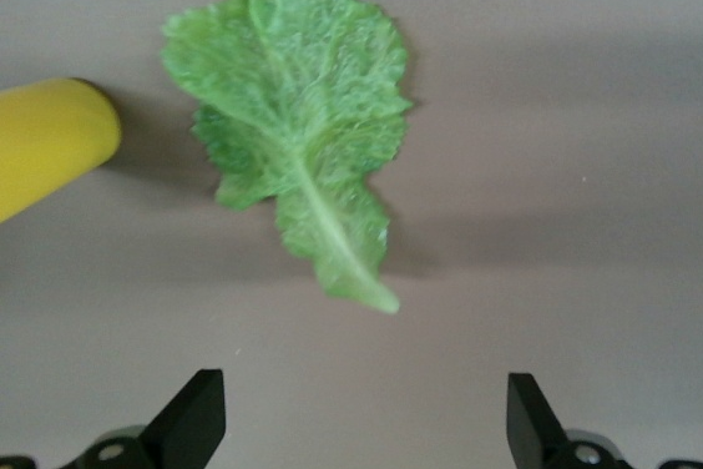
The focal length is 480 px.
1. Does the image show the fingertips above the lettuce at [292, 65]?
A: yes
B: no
B: no
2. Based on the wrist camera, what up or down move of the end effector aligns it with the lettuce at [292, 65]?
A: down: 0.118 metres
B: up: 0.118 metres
B: up: 0.118 metres
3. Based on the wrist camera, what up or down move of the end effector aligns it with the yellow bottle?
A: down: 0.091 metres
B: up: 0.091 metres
B: up: 0.091 metres
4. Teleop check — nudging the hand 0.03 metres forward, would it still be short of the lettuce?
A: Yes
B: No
A: Yes
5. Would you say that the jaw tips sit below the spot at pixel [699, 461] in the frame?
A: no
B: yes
A: no
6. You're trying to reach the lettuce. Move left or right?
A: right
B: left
B: left
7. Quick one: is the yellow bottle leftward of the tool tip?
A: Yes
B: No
A: Yes
